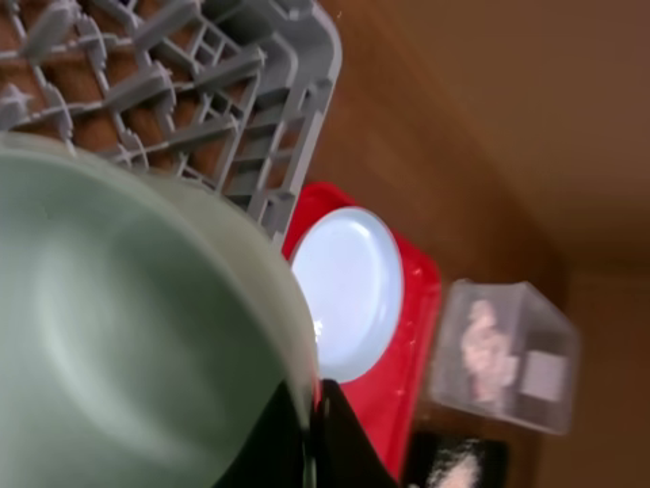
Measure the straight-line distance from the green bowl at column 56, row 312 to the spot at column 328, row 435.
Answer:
About 10.6 cm
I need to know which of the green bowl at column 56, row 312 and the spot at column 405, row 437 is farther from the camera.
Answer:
The spot at column 405, row 437
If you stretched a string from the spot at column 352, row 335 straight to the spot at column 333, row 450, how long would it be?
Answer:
About 44.2 cm
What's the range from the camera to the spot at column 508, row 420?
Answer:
About 83.6 cm
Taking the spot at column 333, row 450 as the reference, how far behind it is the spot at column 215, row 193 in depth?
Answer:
About 29.0 cm
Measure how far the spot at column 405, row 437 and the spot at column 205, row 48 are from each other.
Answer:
About 50.5 cm
